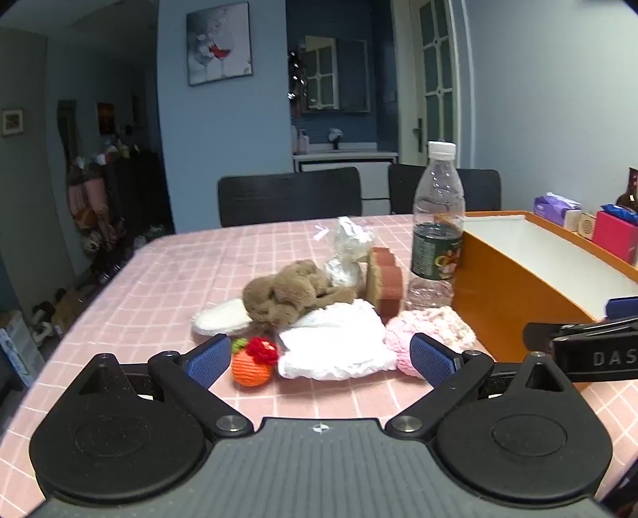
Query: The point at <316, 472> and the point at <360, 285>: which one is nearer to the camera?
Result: the point at <316, 472>
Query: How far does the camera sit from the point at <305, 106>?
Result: about 218 cm
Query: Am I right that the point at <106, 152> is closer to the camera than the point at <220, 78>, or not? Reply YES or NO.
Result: NO
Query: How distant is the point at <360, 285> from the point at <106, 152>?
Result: about 307 cm
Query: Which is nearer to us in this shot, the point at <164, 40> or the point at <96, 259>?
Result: the point at <164, 40>
